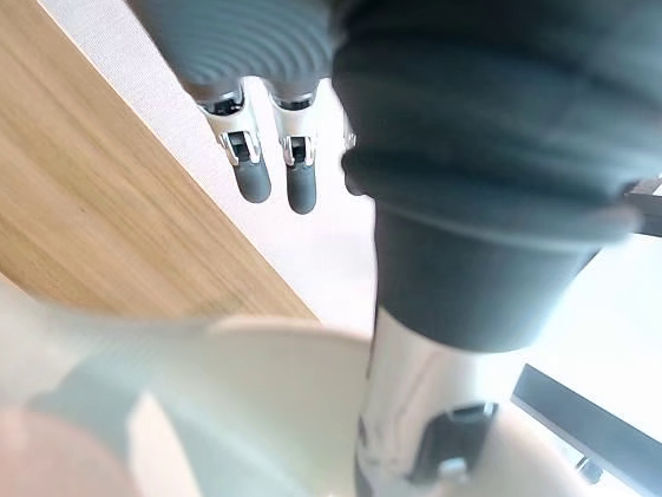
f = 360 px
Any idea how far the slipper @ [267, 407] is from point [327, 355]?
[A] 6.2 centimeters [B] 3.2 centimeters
B
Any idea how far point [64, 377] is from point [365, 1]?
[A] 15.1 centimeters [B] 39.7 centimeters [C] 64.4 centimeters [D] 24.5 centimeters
A
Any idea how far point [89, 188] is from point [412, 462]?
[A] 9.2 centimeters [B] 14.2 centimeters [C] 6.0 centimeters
B
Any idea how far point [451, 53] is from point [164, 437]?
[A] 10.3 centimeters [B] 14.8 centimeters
B
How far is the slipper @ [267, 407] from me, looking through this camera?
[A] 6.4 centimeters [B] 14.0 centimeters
B
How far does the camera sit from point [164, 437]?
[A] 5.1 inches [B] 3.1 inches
A
